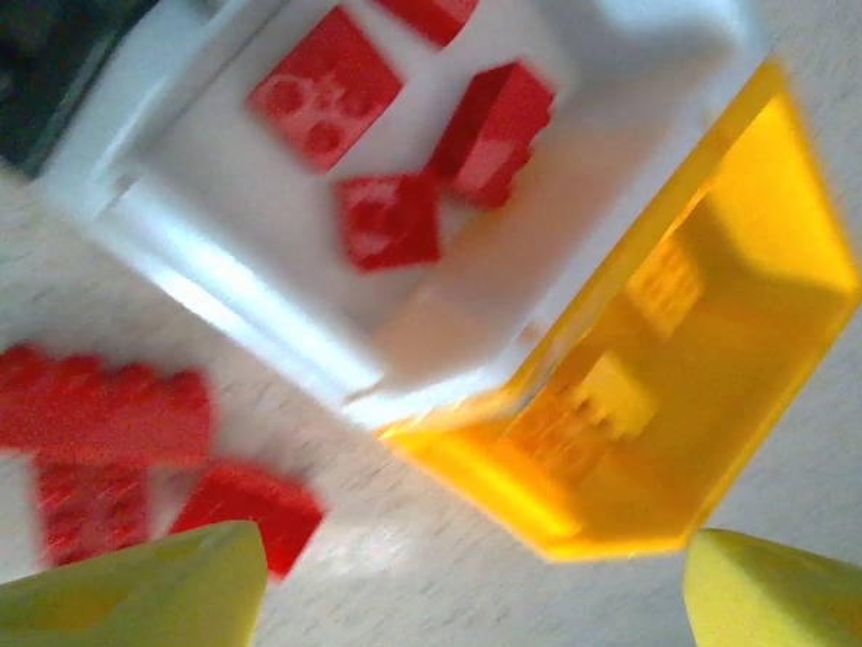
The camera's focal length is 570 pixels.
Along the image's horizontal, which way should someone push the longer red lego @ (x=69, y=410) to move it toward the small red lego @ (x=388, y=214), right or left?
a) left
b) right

b) right

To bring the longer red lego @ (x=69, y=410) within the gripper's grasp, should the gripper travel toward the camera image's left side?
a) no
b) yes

b) yes

